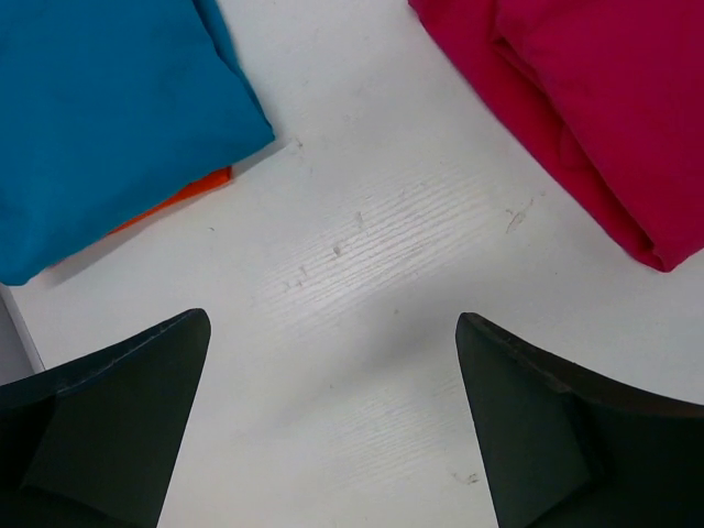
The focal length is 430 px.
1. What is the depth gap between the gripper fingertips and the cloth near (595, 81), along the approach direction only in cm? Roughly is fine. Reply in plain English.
15 centimeters.
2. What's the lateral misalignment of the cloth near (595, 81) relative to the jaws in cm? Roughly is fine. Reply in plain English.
It comes to 15 centimeters right.
